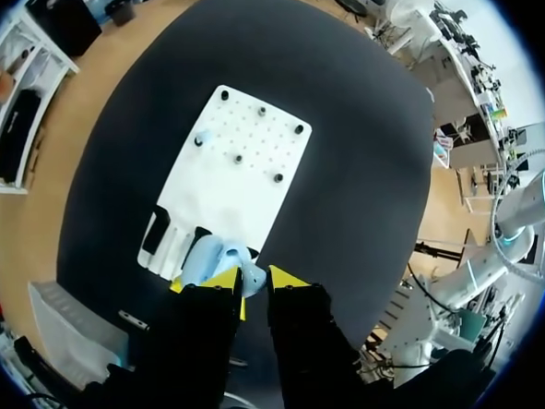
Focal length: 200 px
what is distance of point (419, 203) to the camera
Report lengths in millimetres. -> 351 millimetres
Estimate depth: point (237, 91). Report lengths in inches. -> 10.3 inches
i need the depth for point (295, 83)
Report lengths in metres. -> 0.288 metres
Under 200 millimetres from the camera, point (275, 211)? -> no
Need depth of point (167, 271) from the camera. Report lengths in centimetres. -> 23.9 centimetres
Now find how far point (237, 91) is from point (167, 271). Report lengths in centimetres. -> 28.9 centimetres
